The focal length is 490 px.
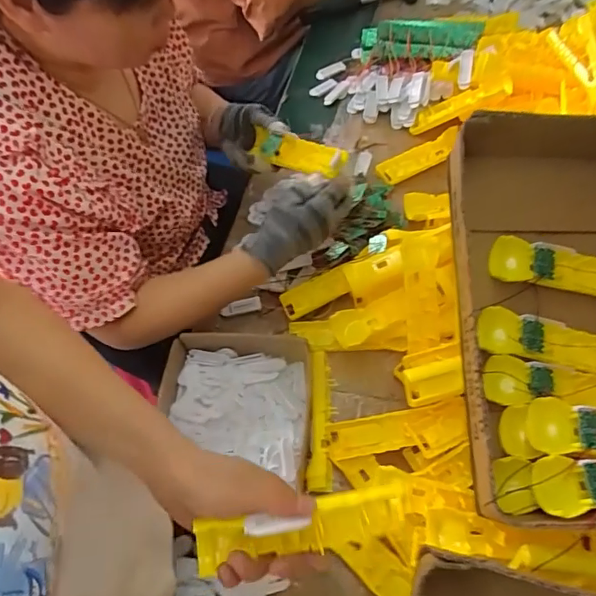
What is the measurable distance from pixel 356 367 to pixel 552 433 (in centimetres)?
24.8

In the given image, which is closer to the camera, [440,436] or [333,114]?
[440,436]

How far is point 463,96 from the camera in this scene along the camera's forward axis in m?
0.767

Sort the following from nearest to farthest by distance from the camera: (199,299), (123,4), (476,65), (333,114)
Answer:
(123,4), (199,299), (476,65), (333,114)

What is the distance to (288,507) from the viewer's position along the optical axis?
357mm

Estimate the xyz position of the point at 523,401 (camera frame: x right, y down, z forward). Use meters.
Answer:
(0.230, 0.105, 0.498)

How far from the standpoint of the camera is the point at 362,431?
1.889 feet

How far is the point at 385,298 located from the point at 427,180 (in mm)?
235

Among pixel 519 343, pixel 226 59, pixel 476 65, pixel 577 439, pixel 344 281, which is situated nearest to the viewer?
pixel 577 439

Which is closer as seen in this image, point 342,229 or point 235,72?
point 342,229

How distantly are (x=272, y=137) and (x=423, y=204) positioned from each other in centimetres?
24.2

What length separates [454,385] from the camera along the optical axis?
0.533 meters

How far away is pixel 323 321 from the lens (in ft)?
2.169

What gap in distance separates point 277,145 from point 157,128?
17.1 cm

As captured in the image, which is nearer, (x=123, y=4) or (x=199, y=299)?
(x=123, y=4)

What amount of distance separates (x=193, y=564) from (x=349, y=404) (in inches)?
10.07

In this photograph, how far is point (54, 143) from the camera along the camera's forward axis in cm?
50.0

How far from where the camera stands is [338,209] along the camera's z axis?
58.8 cm

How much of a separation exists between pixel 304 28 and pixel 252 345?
76.9cm

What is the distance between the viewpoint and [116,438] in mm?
354

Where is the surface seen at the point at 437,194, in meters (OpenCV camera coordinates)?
(0.210, -0.156, 0.737)

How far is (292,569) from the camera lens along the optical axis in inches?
21.53

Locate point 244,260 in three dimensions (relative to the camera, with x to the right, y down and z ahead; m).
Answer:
(-0.062, -0.043, 0.563)
